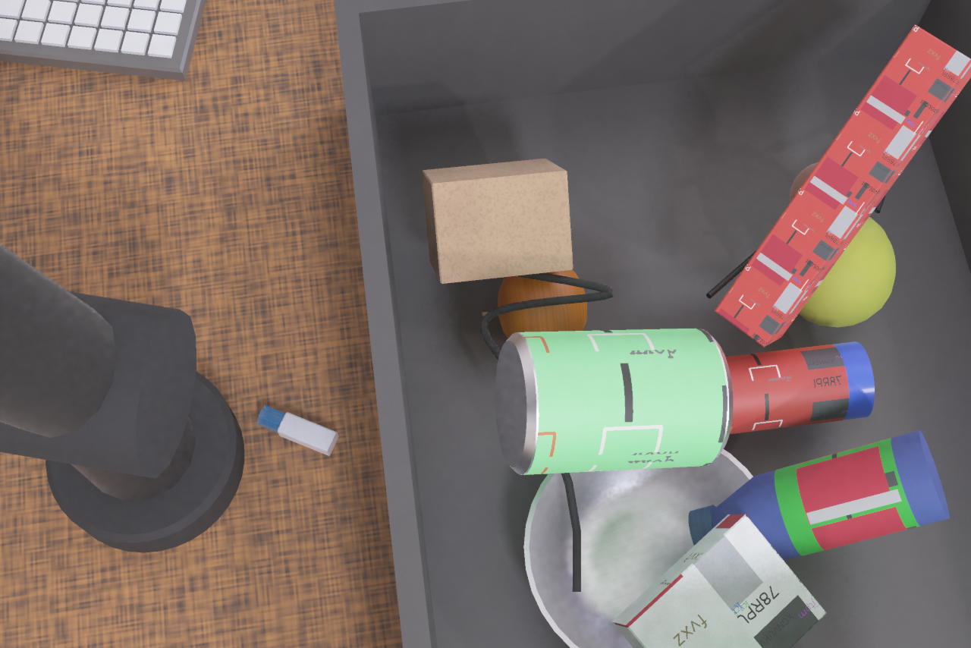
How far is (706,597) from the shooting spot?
659mm

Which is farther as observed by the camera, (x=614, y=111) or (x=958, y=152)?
(x=614, y=111)

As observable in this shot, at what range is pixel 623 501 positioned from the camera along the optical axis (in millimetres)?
764

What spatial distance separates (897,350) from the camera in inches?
31.64

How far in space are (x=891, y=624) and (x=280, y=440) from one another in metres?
0.382

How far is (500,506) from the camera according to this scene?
767 mm

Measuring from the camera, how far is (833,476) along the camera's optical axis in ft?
2.197

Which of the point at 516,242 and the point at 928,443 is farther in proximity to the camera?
the point at 928,443

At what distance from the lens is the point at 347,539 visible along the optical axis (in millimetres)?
763

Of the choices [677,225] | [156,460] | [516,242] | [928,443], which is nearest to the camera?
[156,460]

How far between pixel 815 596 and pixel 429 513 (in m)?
0.234

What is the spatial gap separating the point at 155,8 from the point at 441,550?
1.423ft

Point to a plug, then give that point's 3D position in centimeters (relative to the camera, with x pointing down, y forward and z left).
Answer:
(298,429), at (6.5, 77.8, 11.5)

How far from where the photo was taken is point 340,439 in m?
0.787

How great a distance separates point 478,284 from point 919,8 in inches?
13.60

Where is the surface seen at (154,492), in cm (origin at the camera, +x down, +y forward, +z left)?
(9.7, 73.1, 19.2)

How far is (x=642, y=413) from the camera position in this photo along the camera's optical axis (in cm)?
63.6

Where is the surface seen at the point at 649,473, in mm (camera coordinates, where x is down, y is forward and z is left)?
(90, 762, -99)
